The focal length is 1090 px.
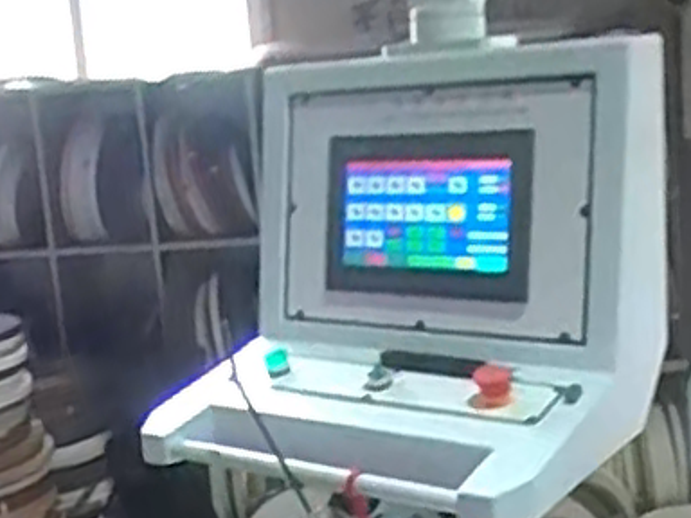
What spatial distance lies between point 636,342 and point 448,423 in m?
0.216

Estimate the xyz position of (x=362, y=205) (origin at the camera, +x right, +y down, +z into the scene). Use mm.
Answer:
(21, -67, 1380)

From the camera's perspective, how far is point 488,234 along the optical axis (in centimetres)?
127.3

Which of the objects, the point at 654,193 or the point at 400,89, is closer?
the point at 654,193

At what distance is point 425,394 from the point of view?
4.003 feet

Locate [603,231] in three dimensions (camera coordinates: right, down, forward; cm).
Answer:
(28.0, -3.0, 119.6)

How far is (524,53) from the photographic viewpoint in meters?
1.262

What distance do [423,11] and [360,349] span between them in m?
0.419

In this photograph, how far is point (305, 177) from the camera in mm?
1488

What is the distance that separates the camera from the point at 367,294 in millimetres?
1372

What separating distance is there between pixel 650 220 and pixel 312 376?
0.444 metres

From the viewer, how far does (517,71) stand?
127.8 centimetres

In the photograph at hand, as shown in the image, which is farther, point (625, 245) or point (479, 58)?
point (479, 58)

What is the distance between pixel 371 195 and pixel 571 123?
0.280 meters

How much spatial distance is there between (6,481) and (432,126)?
6.285 ft

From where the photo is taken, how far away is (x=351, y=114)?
55.04 inches

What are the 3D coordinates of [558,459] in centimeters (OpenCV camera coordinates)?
(20.5, 19.3, 105.2)

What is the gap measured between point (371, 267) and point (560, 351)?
0.901 ft

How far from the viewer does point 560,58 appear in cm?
121.7

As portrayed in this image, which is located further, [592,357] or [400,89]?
[400,89]

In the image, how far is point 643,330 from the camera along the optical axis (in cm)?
118.7
